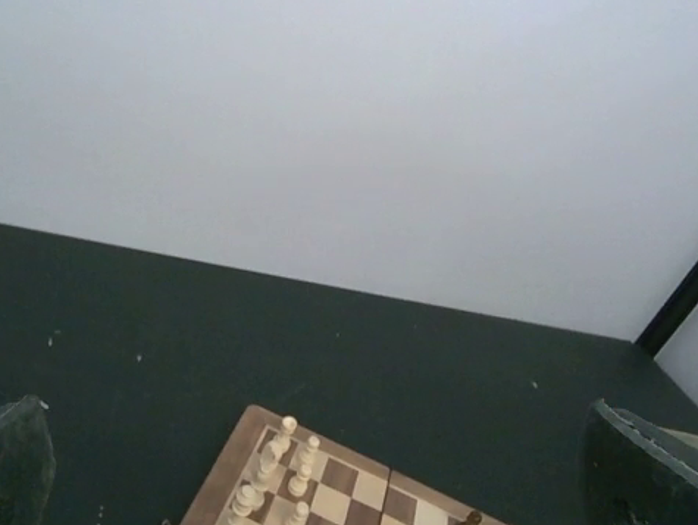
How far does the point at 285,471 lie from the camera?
49.5 centimetres

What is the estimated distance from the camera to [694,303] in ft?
3.33

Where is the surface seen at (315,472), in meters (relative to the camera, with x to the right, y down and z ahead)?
(-0.030, 0.181, 0.505)

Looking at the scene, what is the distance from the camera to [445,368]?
75.3cm

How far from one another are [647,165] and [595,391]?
34.1 centimetres

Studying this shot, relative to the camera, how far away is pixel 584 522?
61.2 cm

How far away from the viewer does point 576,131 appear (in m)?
0.81

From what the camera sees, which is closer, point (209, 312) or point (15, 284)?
point (15, 284)

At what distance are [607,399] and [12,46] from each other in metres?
0.88

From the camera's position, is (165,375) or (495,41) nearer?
(165,375)

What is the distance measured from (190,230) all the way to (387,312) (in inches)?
11.55

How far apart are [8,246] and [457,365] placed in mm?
569

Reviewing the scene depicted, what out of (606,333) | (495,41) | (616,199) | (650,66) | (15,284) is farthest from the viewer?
(606,333)

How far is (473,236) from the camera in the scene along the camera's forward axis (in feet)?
2.88

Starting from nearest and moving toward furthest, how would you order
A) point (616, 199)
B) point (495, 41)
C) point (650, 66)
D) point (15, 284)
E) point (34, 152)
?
point (15, 284), point (34, 152), point (495, 41), point (650, 66), point (616, 199)

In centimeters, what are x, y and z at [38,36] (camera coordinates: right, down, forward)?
(-33.6, -24.5, 59.3)

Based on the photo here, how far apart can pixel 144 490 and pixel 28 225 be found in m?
0.42

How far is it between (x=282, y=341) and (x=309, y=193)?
8.34 inches

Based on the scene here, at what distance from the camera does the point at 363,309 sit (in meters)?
0.80

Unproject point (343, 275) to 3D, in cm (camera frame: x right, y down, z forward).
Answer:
(-1.0, 1.9, 86.5)

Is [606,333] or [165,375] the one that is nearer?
[165,375]

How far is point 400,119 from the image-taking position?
0.74m

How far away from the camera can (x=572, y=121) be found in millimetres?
801
